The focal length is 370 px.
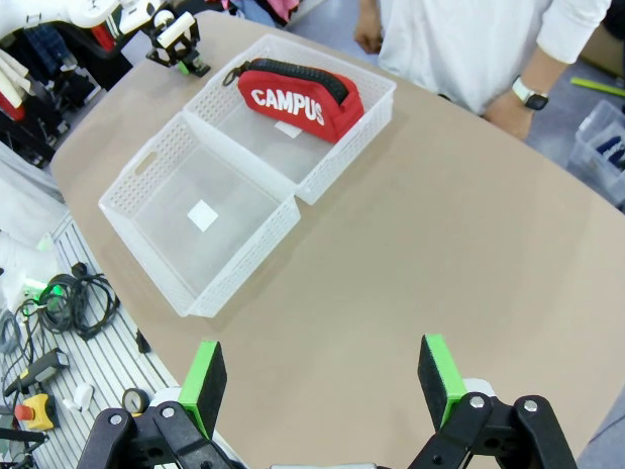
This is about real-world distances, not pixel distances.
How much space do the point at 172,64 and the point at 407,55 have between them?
48.6cm

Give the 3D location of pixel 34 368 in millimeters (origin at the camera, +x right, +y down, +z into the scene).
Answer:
(-661, 312, 652)

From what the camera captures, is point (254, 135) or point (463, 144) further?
point (254, 135)

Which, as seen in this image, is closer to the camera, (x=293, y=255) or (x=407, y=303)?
(x=407, y=303)

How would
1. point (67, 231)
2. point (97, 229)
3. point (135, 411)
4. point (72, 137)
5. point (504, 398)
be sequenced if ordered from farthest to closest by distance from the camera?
point (67, 231) > point (72, 137) > point (97, 229) > point (135, 411) > point (504, 398)

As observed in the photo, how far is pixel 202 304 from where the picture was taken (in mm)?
447

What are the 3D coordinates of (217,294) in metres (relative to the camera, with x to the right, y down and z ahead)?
(-0.124, 0.078, 0.465)

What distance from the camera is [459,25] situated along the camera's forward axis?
1.629 ft

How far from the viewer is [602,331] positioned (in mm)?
355

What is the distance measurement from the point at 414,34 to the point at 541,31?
22.7 cm

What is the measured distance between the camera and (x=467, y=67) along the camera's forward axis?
55.4 cm

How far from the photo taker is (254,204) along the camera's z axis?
21.67 inches

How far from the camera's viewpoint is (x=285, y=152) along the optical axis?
577 millimetres

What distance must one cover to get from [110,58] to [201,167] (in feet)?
4.691

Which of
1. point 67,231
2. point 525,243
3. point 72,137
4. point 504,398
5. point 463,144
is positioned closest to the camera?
point 504,398

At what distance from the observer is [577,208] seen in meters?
0.424

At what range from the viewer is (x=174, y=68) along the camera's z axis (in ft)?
2.535

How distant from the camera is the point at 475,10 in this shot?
0.459 meters

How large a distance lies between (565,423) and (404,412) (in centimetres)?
21.0

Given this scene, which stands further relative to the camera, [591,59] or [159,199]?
[591,59]

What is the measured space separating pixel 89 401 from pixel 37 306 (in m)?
0.277

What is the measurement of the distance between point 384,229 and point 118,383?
0.607m

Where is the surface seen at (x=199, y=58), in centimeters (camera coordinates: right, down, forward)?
(-24.4, -38.1, 70.6)
